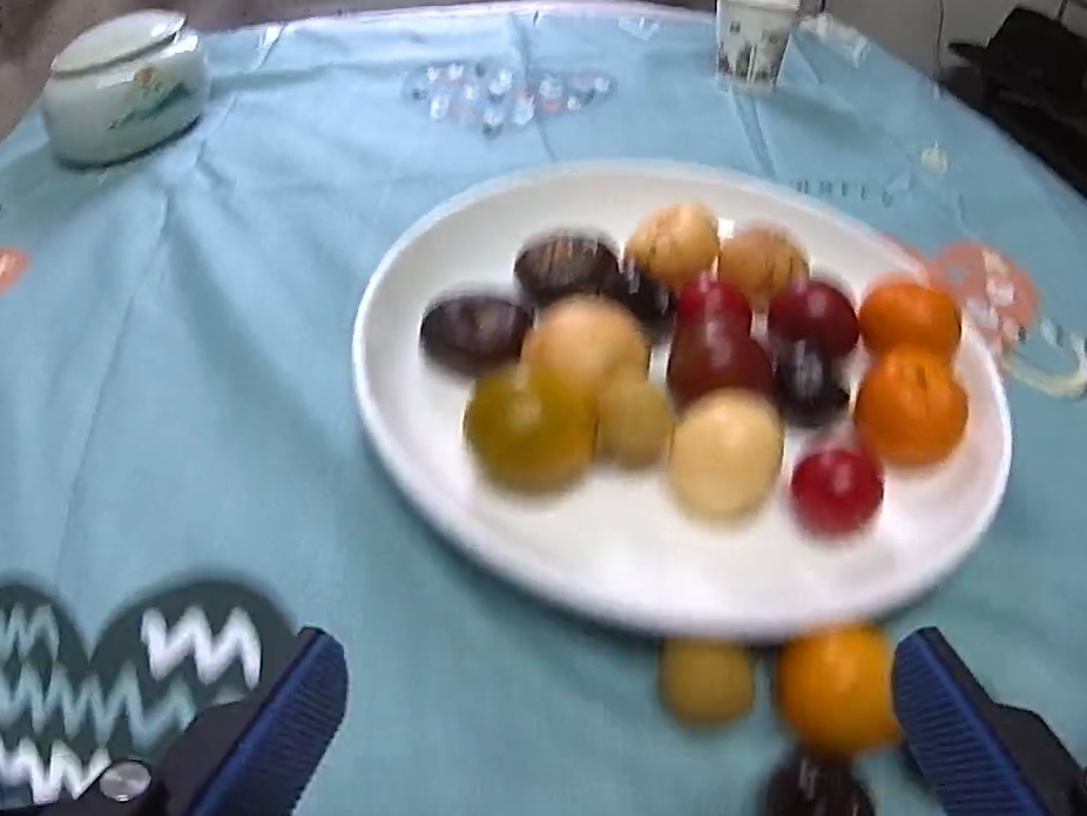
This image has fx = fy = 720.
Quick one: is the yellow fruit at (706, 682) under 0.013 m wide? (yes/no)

no

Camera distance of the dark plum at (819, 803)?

~0.162 m

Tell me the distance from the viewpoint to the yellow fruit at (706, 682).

~0.184 m

